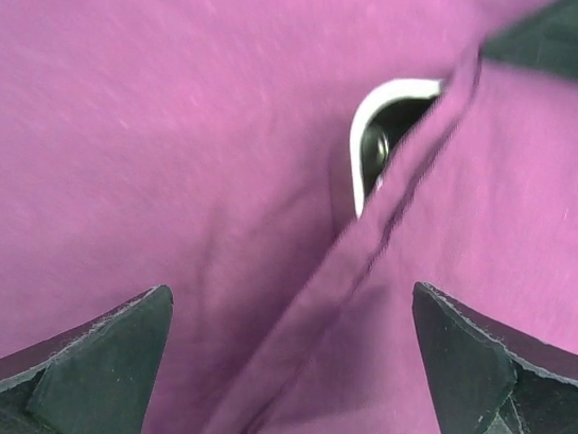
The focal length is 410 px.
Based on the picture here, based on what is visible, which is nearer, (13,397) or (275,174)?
(13,397)

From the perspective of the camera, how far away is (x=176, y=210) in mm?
195

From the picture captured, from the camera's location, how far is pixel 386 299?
0.177 meters

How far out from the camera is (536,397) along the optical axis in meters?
0.067

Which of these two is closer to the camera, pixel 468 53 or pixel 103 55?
pixel 103 55

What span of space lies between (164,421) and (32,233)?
10.0 cm

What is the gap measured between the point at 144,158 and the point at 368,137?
107 millimetres

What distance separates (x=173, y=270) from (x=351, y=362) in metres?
0.090

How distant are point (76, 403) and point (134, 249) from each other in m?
0.106

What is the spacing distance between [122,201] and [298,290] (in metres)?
0.092

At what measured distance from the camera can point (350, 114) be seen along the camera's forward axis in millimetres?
220

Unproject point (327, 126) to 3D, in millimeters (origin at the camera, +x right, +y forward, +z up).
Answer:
(20, 217, 47)

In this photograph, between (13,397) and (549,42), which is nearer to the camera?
(13,397)

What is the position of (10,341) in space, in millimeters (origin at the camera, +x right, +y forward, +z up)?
(-114, 175, -51)

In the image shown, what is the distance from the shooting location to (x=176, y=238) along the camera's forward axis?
0.194m

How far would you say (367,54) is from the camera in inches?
8.82

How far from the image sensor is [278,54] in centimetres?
21.1

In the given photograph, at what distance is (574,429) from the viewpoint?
0.188 feet

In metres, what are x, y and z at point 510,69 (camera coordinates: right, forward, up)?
(0.127, 0.228, 0.085)

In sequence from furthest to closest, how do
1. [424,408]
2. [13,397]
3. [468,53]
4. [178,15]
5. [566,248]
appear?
1. [468,53]
2. [566,248]
3. [178,15]
4. [424,408]
5. [13,397]

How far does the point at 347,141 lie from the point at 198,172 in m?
0.078

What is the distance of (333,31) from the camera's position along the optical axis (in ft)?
0.720

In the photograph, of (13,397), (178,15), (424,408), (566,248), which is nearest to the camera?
(13,397)
